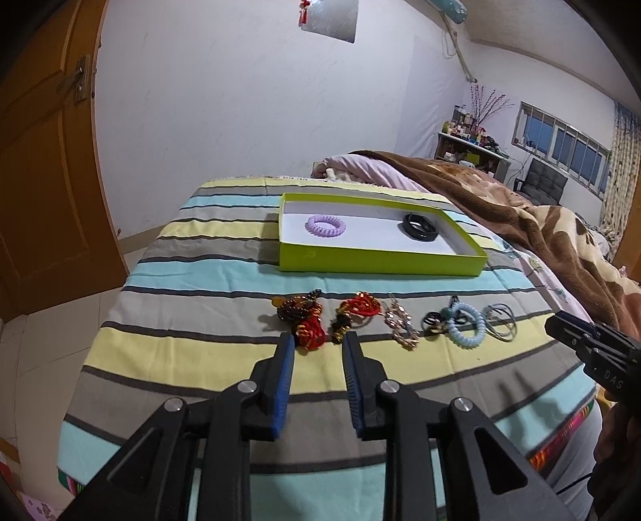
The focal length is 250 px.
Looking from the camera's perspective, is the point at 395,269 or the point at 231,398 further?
the point at 395,269

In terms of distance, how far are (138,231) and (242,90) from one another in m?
0.930

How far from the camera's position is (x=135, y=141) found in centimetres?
80.7

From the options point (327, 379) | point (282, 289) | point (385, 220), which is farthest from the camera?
point (385, 220)

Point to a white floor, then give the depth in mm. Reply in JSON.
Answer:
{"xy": [374, 231], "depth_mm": 351}

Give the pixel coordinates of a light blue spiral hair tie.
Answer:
(465,327)

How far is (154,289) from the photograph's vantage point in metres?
0.214

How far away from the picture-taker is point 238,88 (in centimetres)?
93.6

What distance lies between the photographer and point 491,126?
176.1cm

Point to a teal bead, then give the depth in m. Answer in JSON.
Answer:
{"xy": [446, 312], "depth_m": 0.211}

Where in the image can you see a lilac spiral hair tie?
[325,227]

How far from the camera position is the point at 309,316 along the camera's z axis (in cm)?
19.7

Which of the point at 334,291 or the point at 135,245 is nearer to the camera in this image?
the point at 334,291

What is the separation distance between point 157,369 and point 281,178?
1.475 ft

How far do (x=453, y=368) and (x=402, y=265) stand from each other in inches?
5.10

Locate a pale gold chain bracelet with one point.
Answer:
(401, 327)

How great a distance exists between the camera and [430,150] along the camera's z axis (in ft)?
6.781

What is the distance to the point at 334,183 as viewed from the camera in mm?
508

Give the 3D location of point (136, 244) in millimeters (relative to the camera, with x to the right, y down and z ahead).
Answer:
(-983, -170, 1081)

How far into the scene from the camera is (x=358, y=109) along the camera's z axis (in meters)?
1.381

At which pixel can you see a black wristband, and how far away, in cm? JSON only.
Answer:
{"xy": [420, 231], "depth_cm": 34.2}

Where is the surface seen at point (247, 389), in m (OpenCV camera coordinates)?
(-0.023, 0.038, 0.074)

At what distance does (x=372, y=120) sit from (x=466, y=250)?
5.273 ft
